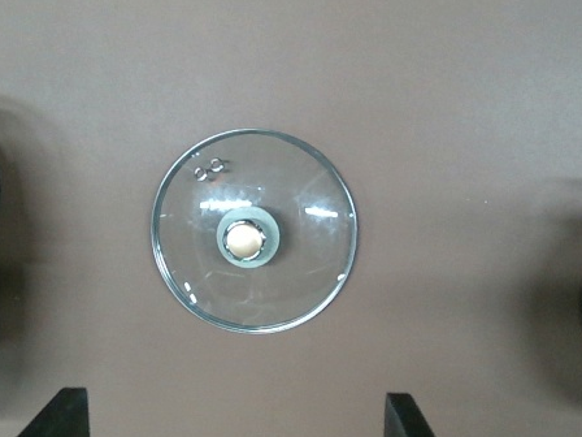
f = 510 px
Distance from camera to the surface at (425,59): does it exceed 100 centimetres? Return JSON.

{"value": false}

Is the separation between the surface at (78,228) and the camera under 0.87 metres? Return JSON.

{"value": true}

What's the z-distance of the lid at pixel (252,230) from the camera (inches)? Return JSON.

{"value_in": 21.0}

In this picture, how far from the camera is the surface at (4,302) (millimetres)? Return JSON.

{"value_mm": 617}

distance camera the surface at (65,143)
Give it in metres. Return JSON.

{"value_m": 0.590}

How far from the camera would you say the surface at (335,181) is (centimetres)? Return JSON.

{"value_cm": 57.7}

